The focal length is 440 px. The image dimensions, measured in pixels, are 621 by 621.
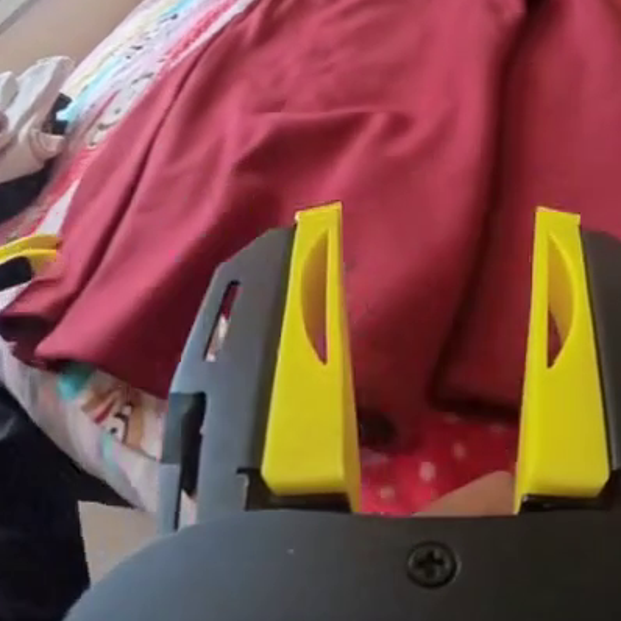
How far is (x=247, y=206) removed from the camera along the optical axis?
1.125ft

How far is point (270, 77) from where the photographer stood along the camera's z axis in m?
0.480

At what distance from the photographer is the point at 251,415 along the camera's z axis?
0.077 metres

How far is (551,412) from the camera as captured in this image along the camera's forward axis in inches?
2.56

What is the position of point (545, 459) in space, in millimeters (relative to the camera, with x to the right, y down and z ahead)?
(35, 25, 60)

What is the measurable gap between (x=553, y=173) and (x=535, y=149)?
28mm

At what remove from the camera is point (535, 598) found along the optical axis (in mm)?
43

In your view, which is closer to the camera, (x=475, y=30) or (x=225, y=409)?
(x=225, y=409)

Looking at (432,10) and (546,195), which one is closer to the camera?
(546,195)

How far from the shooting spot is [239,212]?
0.339 m

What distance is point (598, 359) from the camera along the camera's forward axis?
69 millimetres

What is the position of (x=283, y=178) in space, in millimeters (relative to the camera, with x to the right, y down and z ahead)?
(-25, -107, 354)

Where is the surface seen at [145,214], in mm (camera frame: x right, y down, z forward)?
(-161, -85, 410)

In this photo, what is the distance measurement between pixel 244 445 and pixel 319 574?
2.7cm

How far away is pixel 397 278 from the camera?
0.218 metres

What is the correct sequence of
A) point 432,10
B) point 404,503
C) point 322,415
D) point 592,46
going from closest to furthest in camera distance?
point 322,415
point 404,503
point 592,46
point 432,10

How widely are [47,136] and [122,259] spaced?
50.0 cm

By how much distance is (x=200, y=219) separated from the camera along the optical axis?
35.0cm

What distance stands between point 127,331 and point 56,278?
0.768 ft

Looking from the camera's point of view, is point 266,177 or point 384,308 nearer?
point 384,308

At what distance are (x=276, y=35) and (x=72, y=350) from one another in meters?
0.481

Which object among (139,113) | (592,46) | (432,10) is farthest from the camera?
(139,113)

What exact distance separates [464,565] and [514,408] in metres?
0.160
